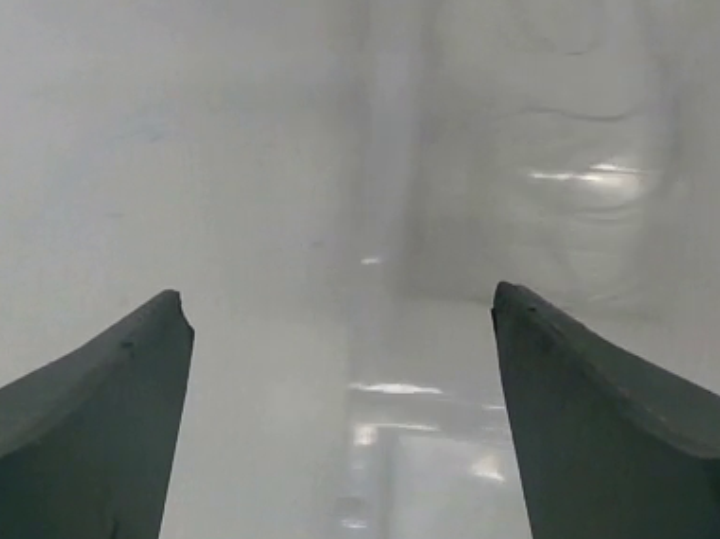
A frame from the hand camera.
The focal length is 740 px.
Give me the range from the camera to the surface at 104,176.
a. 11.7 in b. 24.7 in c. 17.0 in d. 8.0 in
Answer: a. 11.7 in
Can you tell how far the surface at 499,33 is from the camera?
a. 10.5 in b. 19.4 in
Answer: a. 10.5 in
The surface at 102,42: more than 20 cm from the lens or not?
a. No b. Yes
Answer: b. Yes
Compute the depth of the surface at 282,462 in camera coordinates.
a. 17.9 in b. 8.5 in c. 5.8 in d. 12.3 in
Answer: d. 12.3 in
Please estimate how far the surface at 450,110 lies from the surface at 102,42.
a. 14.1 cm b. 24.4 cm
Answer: a. 14.1 cm
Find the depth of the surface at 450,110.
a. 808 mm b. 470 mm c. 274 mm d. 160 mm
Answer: c. 274 mm
